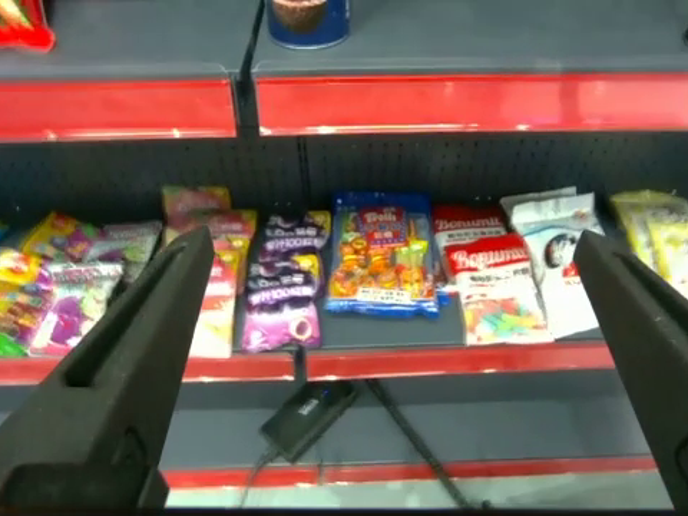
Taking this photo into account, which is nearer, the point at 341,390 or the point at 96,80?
the point at 96,80

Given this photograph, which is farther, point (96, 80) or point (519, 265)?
point (519, 265)

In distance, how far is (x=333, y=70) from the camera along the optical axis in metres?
0.342

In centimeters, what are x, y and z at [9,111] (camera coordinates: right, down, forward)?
(-25.4, -11.2, 36.5)

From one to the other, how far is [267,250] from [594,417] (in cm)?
76.2

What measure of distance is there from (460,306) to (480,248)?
0.313 feet

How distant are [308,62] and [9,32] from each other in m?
0.246

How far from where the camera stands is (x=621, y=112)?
0.349m

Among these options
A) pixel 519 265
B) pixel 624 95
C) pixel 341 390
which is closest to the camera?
pixel 624 95

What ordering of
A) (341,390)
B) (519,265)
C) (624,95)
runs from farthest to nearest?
(341,390)
(519,265)
(624,95)

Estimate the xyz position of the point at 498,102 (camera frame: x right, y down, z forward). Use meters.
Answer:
(0.115, -0.116, 0.346)

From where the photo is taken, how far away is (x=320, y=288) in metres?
0.704

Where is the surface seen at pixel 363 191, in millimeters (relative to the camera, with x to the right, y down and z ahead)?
(35, -114, 816)

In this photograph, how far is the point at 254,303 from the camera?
69.2cm

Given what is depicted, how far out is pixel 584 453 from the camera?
91.6 cm

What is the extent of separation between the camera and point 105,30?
1.337 ft

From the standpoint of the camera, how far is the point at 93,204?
85.5 cm

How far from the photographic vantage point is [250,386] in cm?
100.6

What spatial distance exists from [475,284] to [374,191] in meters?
0.251

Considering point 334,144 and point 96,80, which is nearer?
point 96,80

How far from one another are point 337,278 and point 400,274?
0.093 m

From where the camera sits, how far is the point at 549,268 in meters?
0.685

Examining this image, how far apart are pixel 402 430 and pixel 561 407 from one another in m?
0.343
